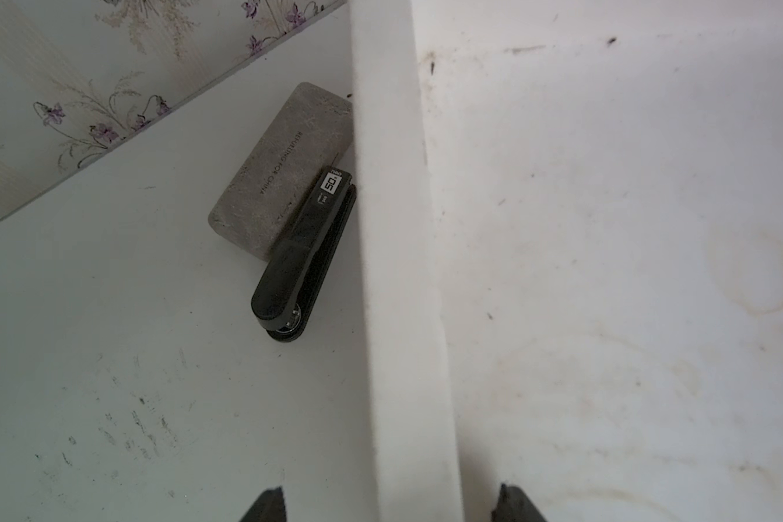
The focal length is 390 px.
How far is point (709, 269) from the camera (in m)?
0.113
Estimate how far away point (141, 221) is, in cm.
38.3
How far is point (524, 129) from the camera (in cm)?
12.2
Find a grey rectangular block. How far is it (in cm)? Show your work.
Location: (307, 137)
Endpoints: (233, 242), (337, 95)
Size in the image = √((337 − 233)² + (242 − 95)²) = 180 px
True size ≈ 16.1 cm
Distance = focal length × true size ÷ size in the image = 390 × 16.1 ÷ 180 = 34.9 cm
